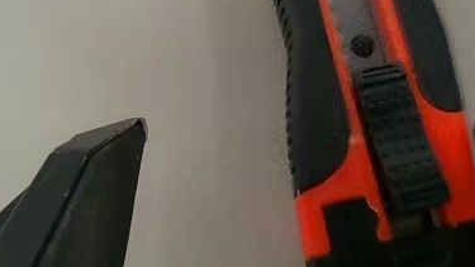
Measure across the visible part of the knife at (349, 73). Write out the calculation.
Actual size: about 3.6 cm
Edges: (286, 82), (451, 59)
Apparent size = sqrt((451 - 286)^2 + (82 - 59)^2) = 167 px
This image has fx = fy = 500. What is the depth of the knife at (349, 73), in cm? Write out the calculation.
Depth = focal length * actual size / apparent size = 500 * 3.6 / 167 = 10.8 cm
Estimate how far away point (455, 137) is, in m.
0.10
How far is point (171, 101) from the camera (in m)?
0.12
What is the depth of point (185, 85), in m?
0.12
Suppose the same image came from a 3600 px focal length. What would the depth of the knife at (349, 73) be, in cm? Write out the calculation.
Depth = focal length * actual size / apparent size = 3600 * 3.6 / 167 = 77.6 cm
